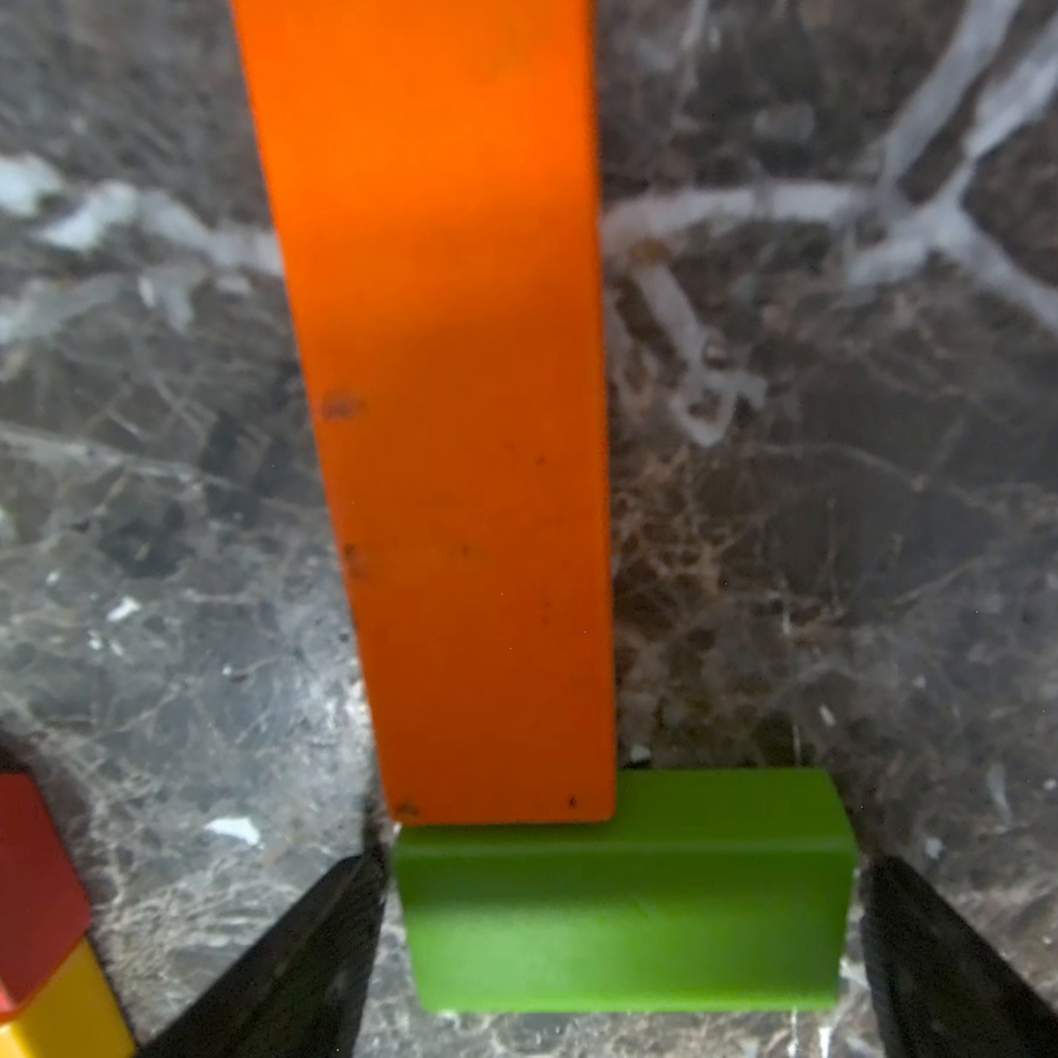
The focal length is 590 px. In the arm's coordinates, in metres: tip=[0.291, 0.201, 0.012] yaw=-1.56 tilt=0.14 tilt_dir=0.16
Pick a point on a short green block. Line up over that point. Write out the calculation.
Short green block: at (680, 905)
Where the gripper would land: (620, 877)
Error right in the picture: about 0.008 m
Error up in the picture: about 0.010 m (as if seen from straight overhead; perspective puts the point's pixel below the landing spot)
Picture right, in the arm's axes = (cos(yaw), sin(yaw)) = (cos(-1.56), sin(-1.56)) = (0.011, -1.000)
Picture up, in the arm's axes = (-sin(yaw), cos(yaw)) = (1.000, 0.011)
Move = error right * picture right + error up * picture up = 0.008 * (0.011, -1.000) + 0.010 * (1.000, 0.011) = (0.010, -0.008) m
New position = tip + move = (0.291, 0.201) + (0.010, -0.008) = (0.301, 0.193) m
Distance to move = sqrt(0.010^2 + (-0.008)^2) = 0.013 m
Lined up already (within 0.02 m)? 0.013 < 0.02, so yes
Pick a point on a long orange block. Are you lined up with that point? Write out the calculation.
Long orange block: at (421, 104)
Where the gripper would land: (620, 877)
Error right in the picture: about -0.018 m
Error up in the picture: about 0.095 m
Picture right, in the arm's axes = (cos(yaw), sin(yaw)) = (cos(-1.56), sin(-1.56)) = (0.011, -1.000)
Picture up, in the arm's axes = (-sin(yaw), cos(yaw)) = (1.000, 0.011)
Move = error right * picture right + error up * picture up = -0.018 * (0.011, -1.000) + 0.095 * (1.000, 0.011) = (0.095, 0.019) m
New position = tip + move = (0.291, 0.201) + (0.095, 0.019) = (0.386, 0.220) m
Distance to move = sqrt(0.095^2 + 0.019^2) = 0.097 m
Lined up (within 0.02 m)? 0.097 >= 0.02, so no
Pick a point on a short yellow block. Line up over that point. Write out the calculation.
Short yellow block: at (69, 1023)
Where the gripper would land: (620, 877)
Error right in the picture: about -0.090 m
Error up in the picture: about -0.024 m
Picture right, in the arm's axes = (cos(yaw), sin(yaw)) = (cos(-1.56), sin(-1.56)) = (0.011, -1.000)
Picture up, in the arm's axes = (-sin(yaw), cos(yaw)) = (1.000, 0.011)
Move = error right * picture right + error up * picture up = -0.090 * (0.011, -1.000) + (-0.024) * (1.000, 0.011) = (-0.025, 0.090) m
New position = tip + move = (0.291, 0.201) + (-0.025, 0.090) = (0.266, 0.291) m
Distance to move = sqrt((-0.025)^2 + 0.090^2) = 0.093 m
Lined up already (within 0.02 m)? 0.093 >= 0.02, so no
